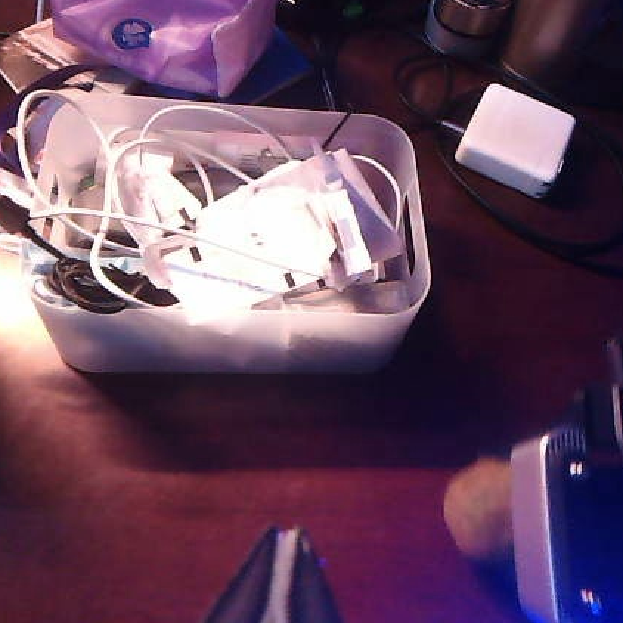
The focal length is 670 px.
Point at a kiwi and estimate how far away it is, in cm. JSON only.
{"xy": [474, 505], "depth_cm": 37.1}
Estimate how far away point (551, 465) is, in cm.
25.5
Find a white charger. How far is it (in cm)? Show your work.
Pixel: (517, 138)
Edge pixels: (471, 121), (563, 161)
Apparent size = sqrt((563 - 471)^2 + (161 - 121)^2) = 100 px
True size ≈ 7.9 cm
Depth = focal length * true size / apparent size = 670 * 7.9 / 100 = 52.9 cm
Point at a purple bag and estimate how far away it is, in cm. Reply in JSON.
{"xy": [161, 5], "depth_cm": 46.9}
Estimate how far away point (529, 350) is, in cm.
46.9
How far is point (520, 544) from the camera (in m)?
0.260
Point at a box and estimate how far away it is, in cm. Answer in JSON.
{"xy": [235, 341], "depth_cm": 38.8}
